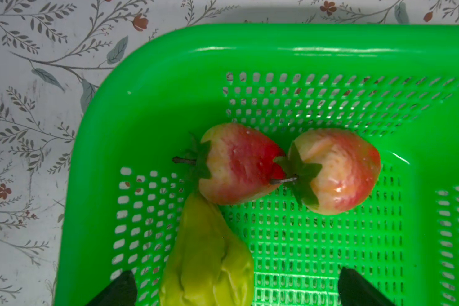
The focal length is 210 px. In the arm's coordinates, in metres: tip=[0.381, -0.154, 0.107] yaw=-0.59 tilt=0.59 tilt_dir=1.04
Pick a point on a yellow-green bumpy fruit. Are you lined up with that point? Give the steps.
Yellow-green bumpy fruit: at (207, 276)
Going straight down, the gripper lands at: (238, 251)
Offset right in the image ≈ -0.018 m
Offset up in the image ≈ -0.009 m
Image right, in the arm's axes = (cos(yaw), sin(yaw)) = (cos(-0.59), sin(-0.59)) = (0.831, -0.556)
Image up, in the arm's axes = (-sin(yaw), cos(yaw)) = (0.556, 0.831)
Move = offset right × image right + offset up × image up = -0.018 × (0.831, -0.556) + (-0.009) × (0.556, 0.831) = (-0.020, 0.003) m
New position = tip + move = (0.381, -0.154) + (-0.020, 0.003) = (0.361, -0.151) m
Length of the move = √((-0.020)² + 0.003²) = 0.02022 m
Lined up (within 0.02 m)? 0.02022 ≥ 0.02, so no
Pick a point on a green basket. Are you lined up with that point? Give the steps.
Green basket: at (165, 73)
Going straight down, the gripper lands at: (238, 251)
Offset right in the image ≈ -0.035 m
Offset up in the image ≈ 0.096 m
Image right, in the arm's axes = (cos(yaw), sin(yaw)) = (cos(-0.59), sin(-0.59)) = (0.831, -0.556)
Image up, in the arm's axes = (-sin(yaw), cos(yaw)) = (0.556, 0.831)
Move = offset right × image right + offset up × image up = -0.035 × (0.831, -0.556) + 0.096 × (0.556, 0.831) = (0.024, 0.099) m
New position = tip + move = (0.381, -0.154) + (0.024, 0.099) = (0.405, -0.055) m
Length of the move = √(0.024² + 0.099²) = 0.102 m
Lined up (within 0.02 m)? 0.102 ≥ 0.02, so no
